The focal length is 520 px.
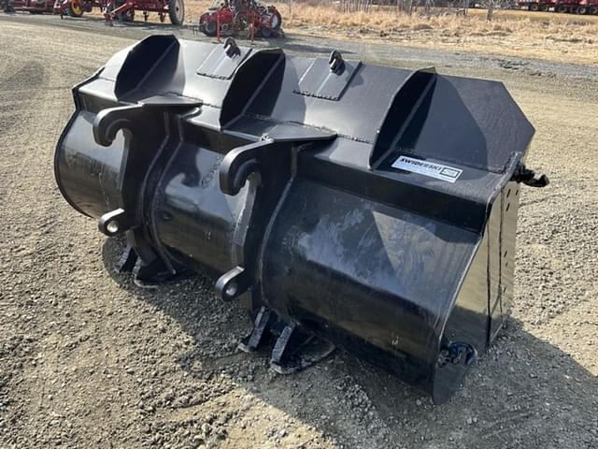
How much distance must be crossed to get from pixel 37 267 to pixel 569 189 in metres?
4.22

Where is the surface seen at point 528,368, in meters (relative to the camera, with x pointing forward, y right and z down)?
(2.39, 1.06, 0.66)

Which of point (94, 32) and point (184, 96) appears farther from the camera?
point (94, 32)

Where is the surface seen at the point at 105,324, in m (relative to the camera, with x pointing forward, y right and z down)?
(2.67, -1.00, 0.51)

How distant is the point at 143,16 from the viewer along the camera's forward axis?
20188mm

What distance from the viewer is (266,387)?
2250mm

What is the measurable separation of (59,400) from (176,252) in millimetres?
828

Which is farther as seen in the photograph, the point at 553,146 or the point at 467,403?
the point at 553,146

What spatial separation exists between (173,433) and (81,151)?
1.67 metres

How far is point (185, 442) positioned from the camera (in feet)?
6.64

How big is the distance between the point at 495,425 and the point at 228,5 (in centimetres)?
1484

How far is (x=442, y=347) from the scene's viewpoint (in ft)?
5.82

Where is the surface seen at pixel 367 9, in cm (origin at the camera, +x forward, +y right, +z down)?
(2373, 316, -986)

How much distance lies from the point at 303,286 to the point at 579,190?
138 inches

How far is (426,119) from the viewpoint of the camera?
196 cm

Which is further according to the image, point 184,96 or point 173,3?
point 173,3

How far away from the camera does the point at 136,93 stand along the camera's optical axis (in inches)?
112

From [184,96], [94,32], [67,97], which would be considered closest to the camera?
[184,96]

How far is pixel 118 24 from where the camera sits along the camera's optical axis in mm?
17453

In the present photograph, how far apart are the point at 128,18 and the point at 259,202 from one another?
1876 centimetres

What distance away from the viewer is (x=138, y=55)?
290 cm

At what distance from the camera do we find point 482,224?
5.48 feet

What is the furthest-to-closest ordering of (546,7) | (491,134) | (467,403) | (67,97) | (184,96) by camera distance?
(546,7) → (67,97) → (184,96) → (467,403) → (491,134)
